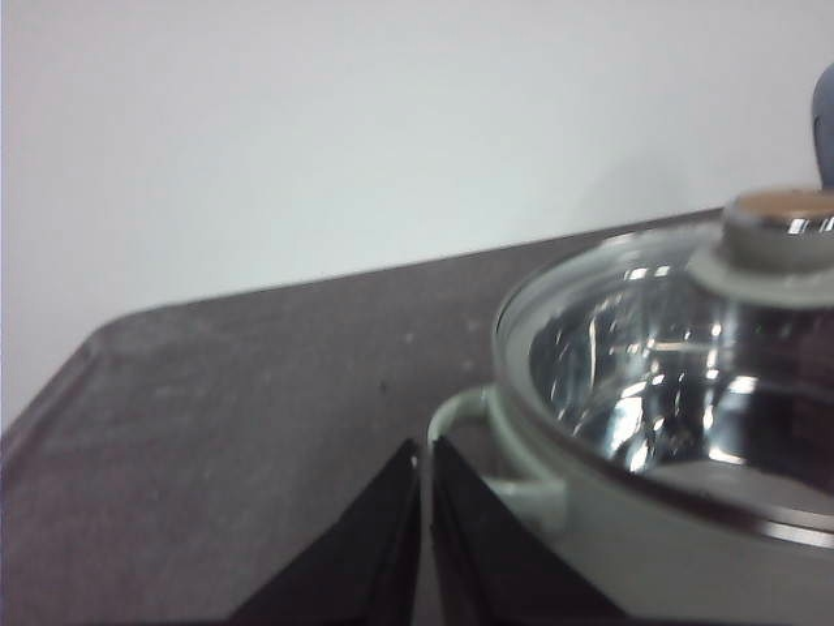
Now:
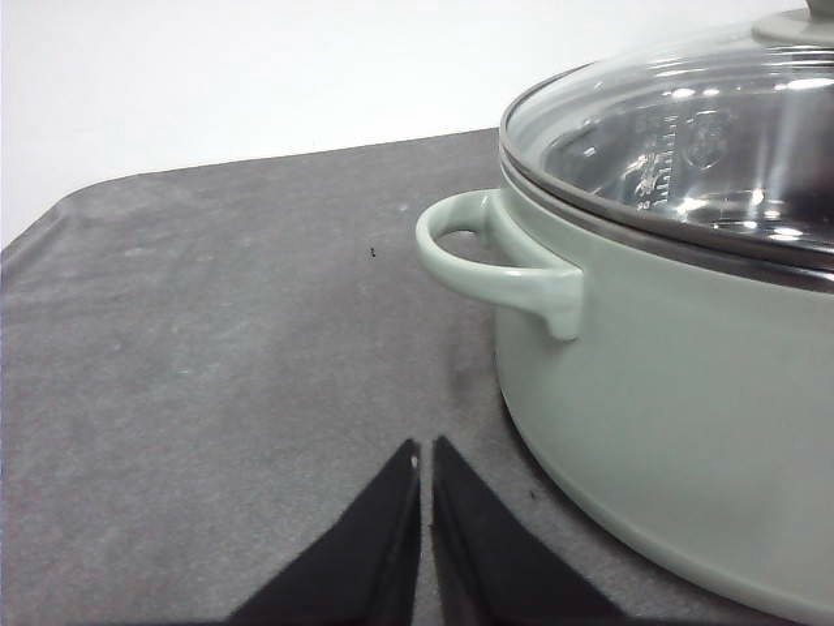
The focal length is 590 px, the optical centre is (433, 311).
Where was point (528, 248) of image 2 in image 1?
[520, 457]
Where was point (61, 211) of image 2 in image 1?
[93, 348]
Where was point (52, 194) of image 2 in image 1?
[82, 326]
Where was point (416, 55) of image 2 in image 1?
[415, 193]
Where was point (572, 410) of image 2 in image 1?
hidden
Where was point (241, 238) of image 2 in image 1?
[262, 373]
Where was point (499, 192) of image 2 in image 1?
[495, 391]
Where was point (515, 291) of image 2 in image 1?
[511, 499]
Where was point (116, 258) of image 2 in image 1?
[148, 398]
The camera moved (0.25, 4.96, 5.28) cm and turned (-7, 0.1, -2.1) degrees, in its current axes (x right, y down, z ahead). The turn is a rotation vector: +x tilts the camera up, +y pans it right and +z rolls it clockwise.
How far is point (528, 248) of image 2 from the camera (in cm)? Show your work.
Same point in image 1: (520, 457)
Lens distortion: small
Corrected for the turn = (520, 457) rotated by (7, -0.1, 2.1) degrees = (513, 385)
Shift in y = 385 - 248 = 137 px
Pixels from centre = 385 - 311 = 74 px
Depth = (focal length * move down - pixels from centre * move ahead) / shift = (590 * 4.96 - 74 * 5.28) / 137 = (2926.4 - 390.72) / 137 = 2535.68 / 137 = 18.5 cm
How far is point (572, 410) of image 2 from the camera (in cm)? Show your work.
Same point in image 1: hidden, so can't triangulate
Estimated depth: about 20.2 cm
